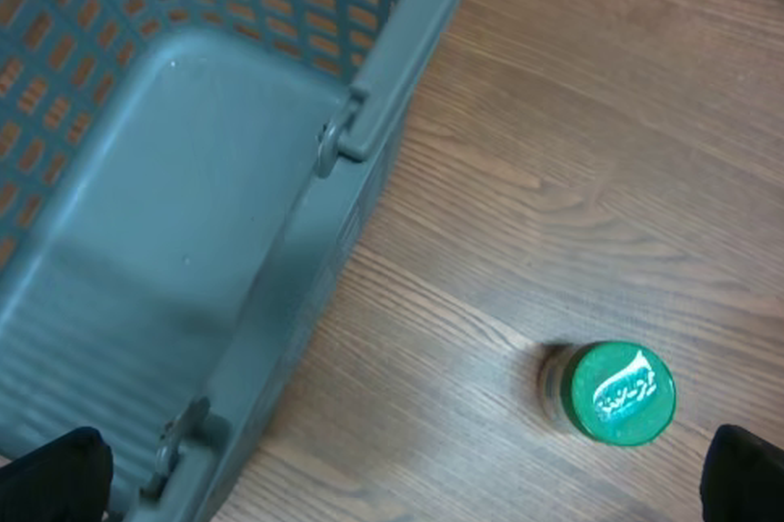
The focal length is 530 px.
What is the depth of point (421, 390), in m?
0.411
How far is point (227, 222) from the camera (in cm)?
42.8
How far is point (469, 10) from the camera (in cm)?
47.0
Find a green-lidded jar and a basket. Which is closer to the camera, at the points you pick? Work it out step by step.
Green-lidded jar: pixel (605, 378), depth ≈ 32.6 cm
Basket: pixel (138, 131), depth ≈ 44.4 cm
Comparison: 32.6 < 44.4
Closer: green-lidded jar
